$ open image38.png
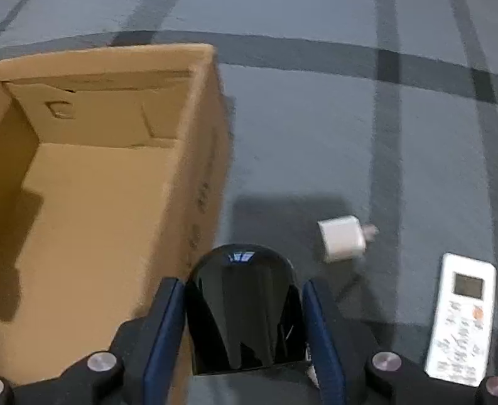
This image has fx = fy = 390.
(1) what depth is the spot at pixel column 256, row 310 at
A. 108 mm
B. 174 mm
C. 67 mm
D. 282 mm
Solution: A
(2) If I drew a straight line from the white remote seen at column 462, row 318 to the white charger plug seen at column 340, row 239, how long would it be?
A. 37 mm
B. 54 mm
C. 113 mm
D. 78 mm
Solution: C
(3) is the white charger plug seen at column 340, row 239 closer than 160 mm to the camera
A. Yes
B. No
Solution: B
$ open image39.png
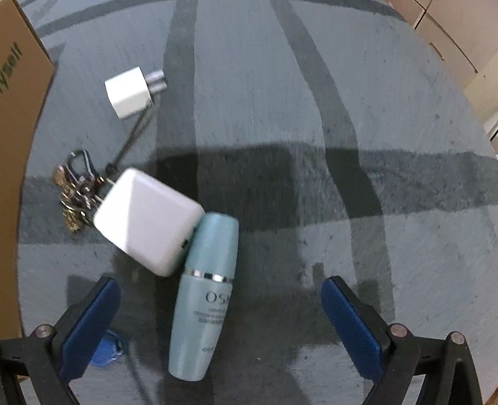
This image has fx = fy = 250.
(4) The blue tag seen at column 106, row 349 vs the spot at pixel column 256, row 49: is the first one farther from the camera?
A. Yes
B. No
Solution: B
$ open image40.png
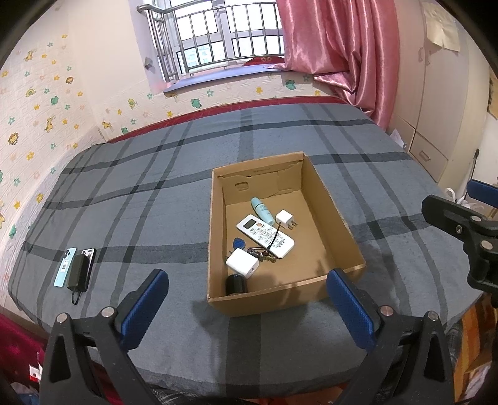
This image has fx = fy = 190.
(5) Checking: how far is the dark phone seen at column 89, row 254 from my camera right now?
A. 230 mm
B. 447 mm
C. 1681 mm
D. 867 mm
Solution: B
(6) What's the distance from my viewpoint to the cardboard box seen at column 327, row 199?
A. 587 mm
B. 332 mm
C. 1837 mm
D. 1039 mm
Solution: B
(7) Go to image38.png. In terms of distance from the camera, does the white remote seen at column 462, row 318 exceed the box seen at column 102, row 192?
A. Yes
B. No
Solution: B
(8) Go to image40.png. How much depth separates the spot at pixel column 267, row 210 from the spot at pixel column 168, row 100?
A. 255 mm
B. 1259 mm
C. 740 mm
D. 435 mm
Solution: C
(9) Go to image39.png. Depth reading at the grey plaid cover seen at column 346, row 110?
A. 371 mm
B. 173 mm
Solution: B
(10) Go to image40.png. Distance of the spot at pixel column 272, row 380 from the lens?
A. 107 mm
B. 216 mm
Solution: B
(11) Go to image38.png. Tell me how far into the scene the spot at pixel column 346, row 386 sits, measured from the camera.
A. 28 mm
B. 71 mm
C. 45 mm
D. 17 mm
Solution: B
